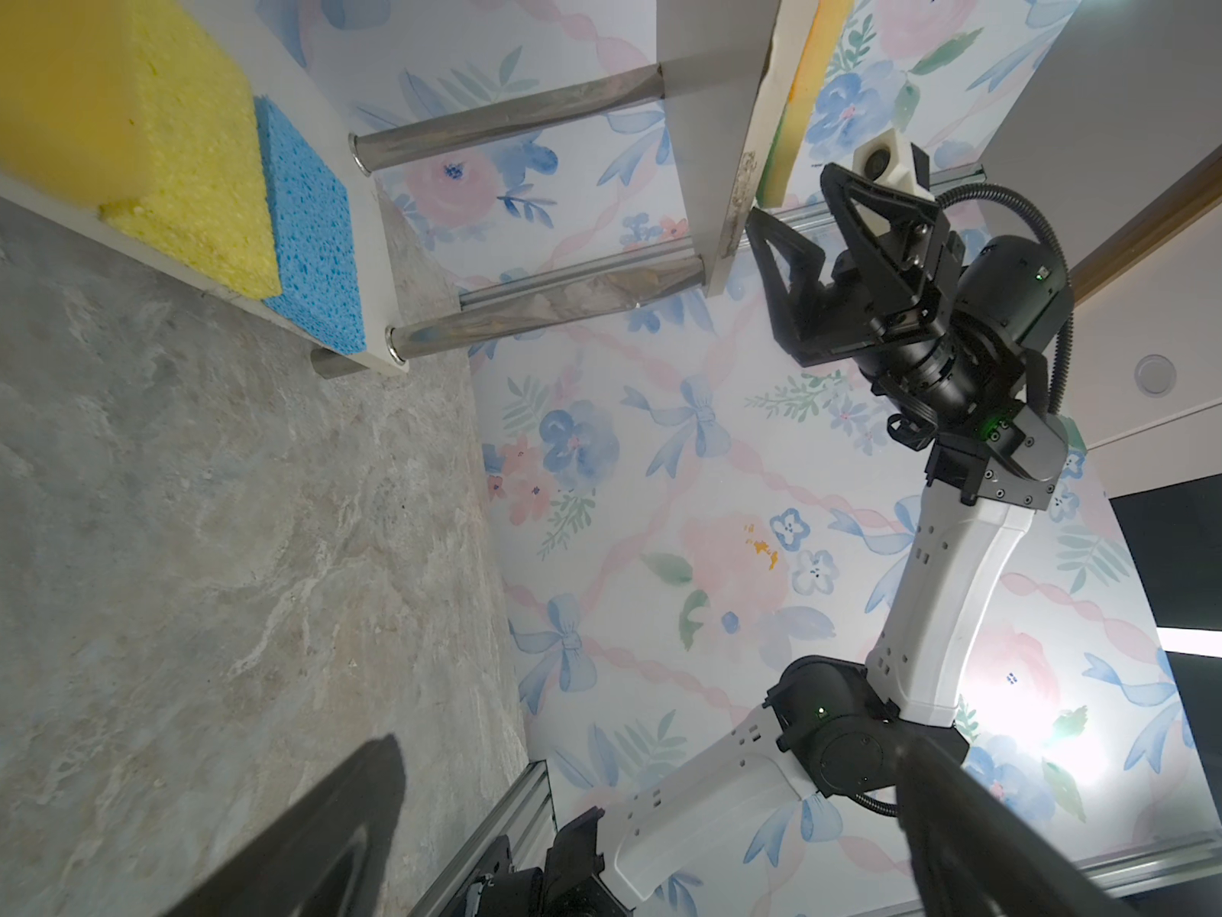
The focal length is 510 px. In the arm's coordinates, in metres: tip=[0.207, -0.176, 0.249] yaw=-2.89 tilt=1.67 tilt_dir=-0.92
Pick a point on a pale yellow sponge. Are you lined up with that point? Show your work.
Pale yellow sponge: at (198, 215)
Going straight down, the gripper lands: left of the picture
Error right in the picture ≈ -0.195 m (as if seen from straight overhead; perspective puts the point's pixel right of the landing spot)
Error up in the picture ≈ 0.144 m
Picture right, in the arm's axes = (cos(yaw), sin(yaw)) = (cos(-2.89), sin(-2.89)) = (-0.969, -0.249)
Picture up, in the arm's axes = (-sin(yaw), cos(yaw)) = (0.249, -0.969)
Move = error right × picture right + error up × picture up = -0.195 × (-0.969, -0.249) + 0.144 × (0.249, -0.969) = (0.225, -0.091) m
New position = tip + move = (0.207, -0.176) + (0.225, -0.091) = (0.432, -0.267) m
Length of the move = √(0.225² + (-0.091)²) = 0.243 m
Lined up (within 0.02 m)? 0.243 ≥ 0.02, so no
